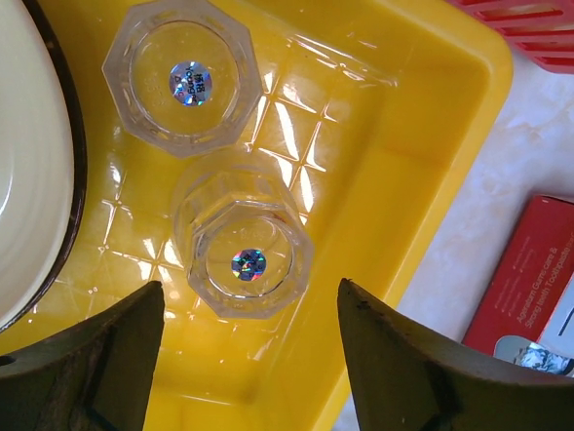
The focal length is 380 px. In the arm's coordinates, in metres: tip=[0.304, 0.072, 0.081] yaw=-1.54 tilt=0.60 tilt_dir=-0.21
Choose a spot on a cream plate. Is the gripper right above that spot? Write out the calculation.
Cream plate: at (12, 155)
Where the gripper would land: (252, 289)
Offset right in the image: about -0.095 m
Offset up in the image: about 0.048 m
Image right, in the arm's axes = (cos(yaw), sin(yaw)) = (cos(-1.54), sin(-1.54)) = (0.031, -1.000)
Image up, in the arm's axes = (-sin(yaw), cos(yaw)) = (1.000, 0.031)
Move = offset right * image right + offset up * image up = -0.095 * (0.031, -1.000) + 0.048 * (1.000, 0.031) = (0.045, 0.096) m
Goal = tip + move = (0.304, 0.072) + (0.045, 0.096) = (0.349, 0.168) m
Length of the move = sqrt(0.045^2 + 0.096^2) = 0.106 m
Lined up (within 0.02 m)? 0.106 >= 0.02, so no
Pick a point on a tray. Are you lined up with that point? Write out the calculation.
Tray: at (386, 90)
Where the gripper would land: (252, 289)
Offset right in the image: about 0.078 m
Offset up in the image: about 0.079 m
Image right, in the arm's axes = (cos(yaw), sin(yaw)) = (cos(-1.54), sin(-1.54)) = (0.031, -1.000)
Image up, in the arm's axes = (-sin(yaw), cos(yaw)) = (1.000, 0.031)
Move = offset right * image right + offset up * image up = 0.078 * (0.031, -1.000) + 0.079 * (1.000, 0.031) = (0.081, -0.076) m
Goal = tip + move = (0.304, 0.072) + (0.081, -0.076) = (0.385, -0.004) m
Length of the move = sqrt(0.081^2 + (-0.076)^2) = 0.111 m
Lined up (within 0.02 m)? 0.111 >= 0.02, so no
